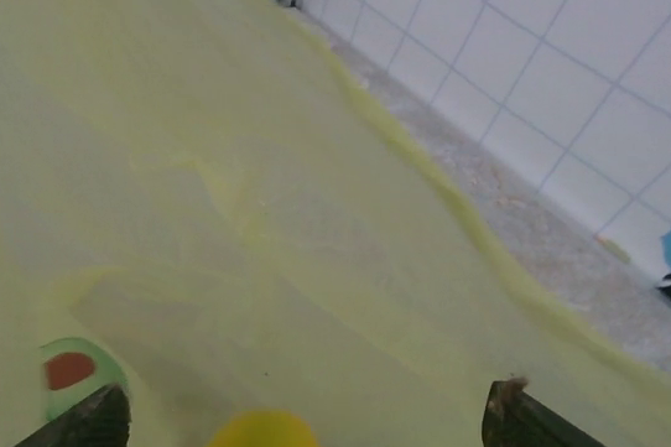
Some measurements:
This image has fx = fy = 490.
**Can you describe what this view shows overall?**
A thin, pale yellow sheet is spread over most of a mottled surface, with a few creases in it. A white wall with a grid of blue-grey lines runs along the upper right. Dark gripper tips show at the bottom edge, near a green and reddish-brown shape and a bright yellow rounded shape.

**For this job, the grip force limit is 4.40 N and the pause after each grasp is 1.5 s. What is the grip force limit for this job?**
The grip force limit is 4.40 N.

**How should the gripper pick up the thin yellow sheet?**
Pinch a loose edge gently and lift slowly.

**With respect to the gripper, is the green-and-brown avocado motif seen at <69, 369> located on the left or on the right? Reply in plain English.**
Looks like left.

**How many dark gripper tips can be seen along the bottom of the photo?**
There are two dark gripper tips.

